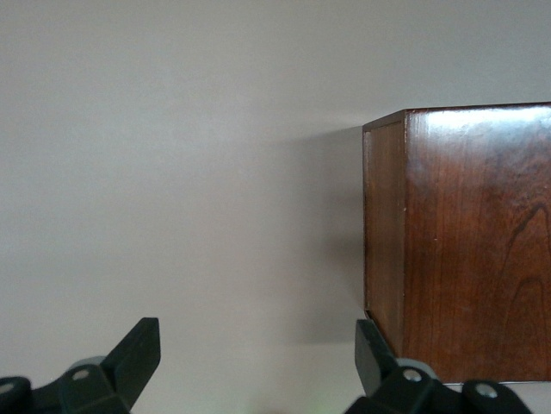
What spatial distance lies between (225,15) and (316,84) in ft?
0.621

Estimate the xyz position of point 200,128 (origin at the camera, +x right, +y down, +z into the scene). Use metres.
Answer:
(-0.137, -0.145, 0.585)

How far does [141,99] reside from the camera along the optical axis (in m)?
0.579

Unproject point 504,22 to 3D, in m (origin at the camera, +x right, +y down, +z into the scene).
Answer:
(0.375, -0.310, 0.547)

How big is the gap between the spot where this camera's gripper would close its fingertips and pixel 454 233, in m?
0.316

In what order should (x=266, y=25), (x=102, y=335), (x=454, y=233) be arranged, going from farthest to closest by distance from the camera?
(x=102, y=335) → (x=266, y=25) → (x=454, y=233)

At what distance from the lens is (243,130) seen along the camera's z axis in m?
0.584

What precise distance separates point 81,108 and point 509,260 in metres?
0.694

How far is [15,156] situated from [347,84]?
607 millimetres

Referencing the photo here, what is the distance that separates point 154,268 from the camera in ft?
2.057

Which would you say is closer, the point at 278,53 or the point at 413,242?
the point at 413,242

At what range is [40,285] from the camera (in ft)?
2.091

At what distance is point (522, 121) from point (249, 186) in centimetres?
40.1

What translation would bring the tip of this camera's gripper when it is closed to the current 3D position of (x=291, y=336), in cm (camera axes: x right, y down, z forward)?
(3.6, 18.1, 47.9)

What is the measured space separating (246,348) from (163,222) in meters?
0.291

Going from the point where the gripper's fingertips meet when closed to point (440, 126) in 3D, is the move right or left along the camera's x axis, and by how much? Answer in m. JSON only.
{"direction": "right", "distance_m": 0.192}

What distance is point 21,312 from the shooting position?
25.45 inches

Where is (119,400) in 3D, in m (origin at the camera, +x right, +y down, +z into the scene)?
(-0.041, 0.049, 0.085)

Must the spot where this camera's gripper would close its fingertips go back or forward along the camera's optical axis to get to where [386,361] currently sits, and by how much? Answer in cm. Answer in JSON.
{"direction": "back", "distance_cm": 4.9}

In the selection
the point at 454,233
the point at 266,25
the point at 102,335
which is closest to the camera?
the point at 454,233

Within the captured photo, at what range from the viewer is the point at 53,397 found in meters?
0.102

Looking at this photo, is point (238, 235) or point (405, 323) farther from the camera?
point (238, 235)

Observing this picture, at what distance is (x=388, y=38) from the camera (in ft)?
1.818

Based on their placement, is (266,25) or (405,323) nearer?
(405,323)

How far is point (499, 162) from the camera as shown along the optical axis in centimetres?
37.7

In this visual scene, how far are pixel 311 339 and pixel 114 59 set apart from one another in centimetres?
61.9

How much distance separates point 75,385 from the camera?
0.323 feet
